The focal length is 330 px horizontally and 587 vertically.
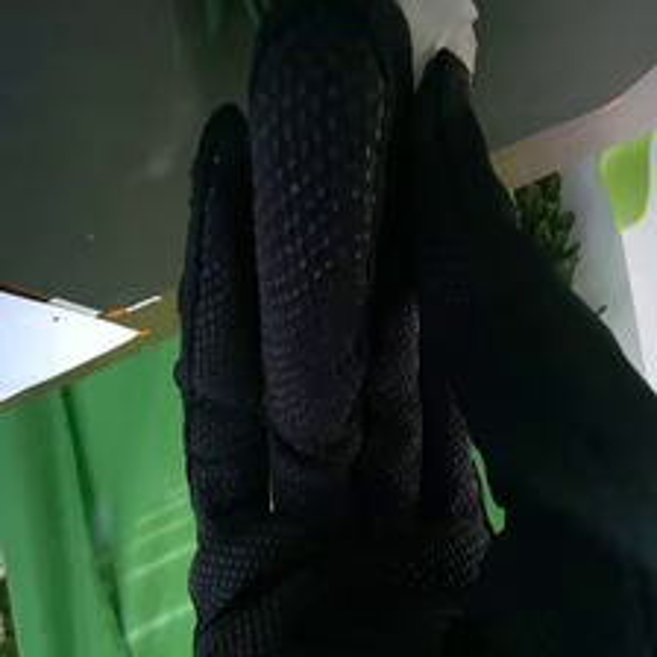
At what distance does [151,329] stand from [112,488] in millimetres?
1071

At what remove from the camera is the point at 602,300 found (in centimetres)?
246.0

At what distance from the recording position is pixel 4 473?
1.067 meters

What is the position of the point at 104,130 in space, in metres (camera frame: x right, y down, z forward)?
(-0.072, -0.035, 0.104)

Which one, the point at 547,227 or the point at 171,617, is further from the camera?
the point at 547,227

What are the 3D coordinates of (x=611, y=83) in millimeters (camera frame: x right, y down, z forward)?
(212, -104, 249)

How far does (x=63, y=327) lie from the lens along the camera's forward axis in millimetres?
217

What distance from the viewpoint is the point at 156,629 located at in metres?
1.132

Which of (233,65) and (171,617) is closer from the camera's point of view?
(233,65)

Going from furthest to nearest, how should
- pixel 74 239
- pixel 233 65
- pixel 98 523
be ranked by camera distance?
pixel 98 523 → pixel 74 239 → pixel 233 65

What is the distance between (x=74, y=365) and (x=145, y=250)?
0.596 feet

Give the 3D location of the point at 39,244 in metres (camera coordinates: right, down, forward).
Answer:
(-0.124, -0.019, 0.139)

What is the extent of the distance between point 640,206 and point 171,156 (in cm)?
308.2

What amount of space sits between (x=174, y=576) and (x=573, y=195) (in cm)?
300.9

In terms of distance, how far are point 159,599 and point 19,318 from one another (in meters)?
1.170

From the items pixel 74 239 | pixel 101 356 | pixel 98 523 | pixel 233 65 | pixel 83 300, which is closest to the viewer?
pixel 233 65

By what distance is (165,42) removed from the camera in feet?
0.300

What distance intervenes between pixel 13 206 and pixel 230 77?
8.1 cm

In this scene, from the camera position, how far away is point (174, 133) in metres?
0.117

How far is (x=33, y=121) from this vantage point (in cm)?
9.3

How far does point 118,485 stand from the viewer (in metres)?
1.139

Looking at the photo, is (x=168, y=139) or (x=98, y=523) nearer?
(x=168, y=139)

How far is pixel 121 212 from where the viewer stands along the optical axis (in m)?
0.141
